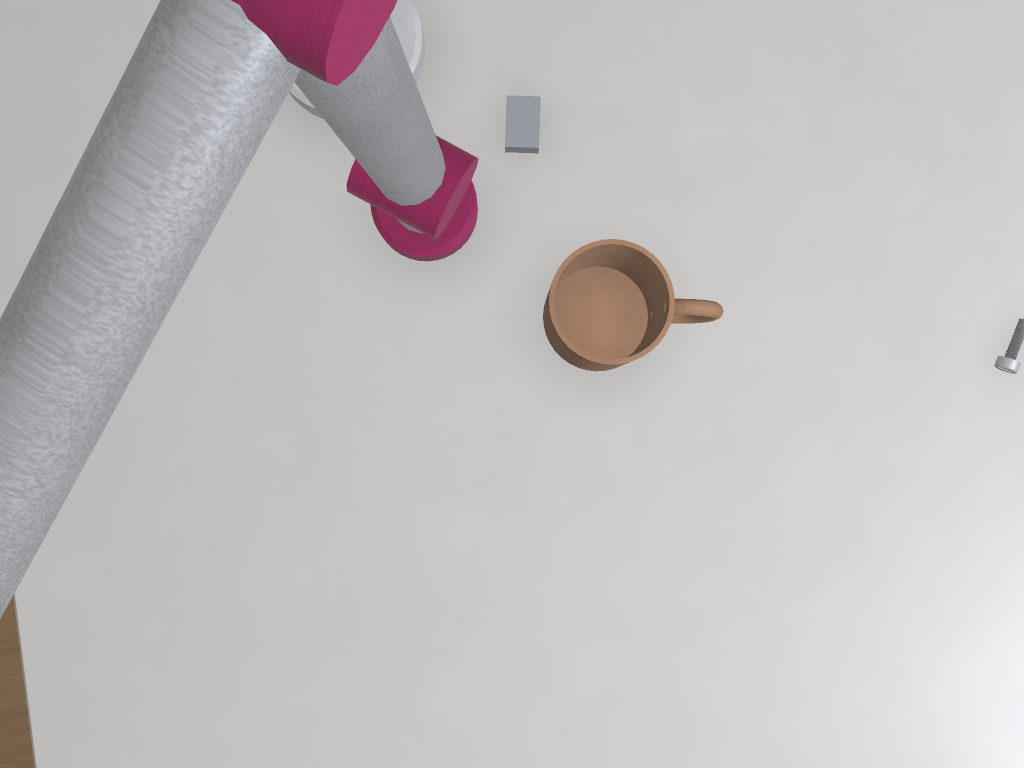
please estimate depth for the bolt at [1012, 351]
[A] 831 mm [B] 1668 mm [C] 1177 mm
[A] 831 mm
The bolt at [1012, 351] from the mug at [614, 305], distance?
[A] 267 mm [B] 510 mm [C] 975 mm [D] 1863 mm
[A] 267 mm
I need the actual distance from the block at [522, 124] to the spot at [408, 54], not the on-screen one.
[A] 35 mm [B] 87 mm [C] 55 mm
[B] 87 mm
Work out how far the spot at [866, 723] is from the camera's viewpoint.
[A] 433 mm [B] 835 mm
[B] 835 mm
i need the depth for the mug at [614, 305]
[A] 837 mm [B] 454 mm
[A] 837 mm
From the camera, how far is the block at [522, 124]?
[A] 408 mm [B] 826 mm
[B] 826 mm
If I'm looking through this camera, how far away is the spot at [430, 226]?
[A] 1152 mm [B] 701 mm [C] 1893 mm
[B] 701 mm
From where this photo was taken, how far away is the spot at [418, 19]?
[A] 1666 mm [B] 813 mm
[B] 813 mm
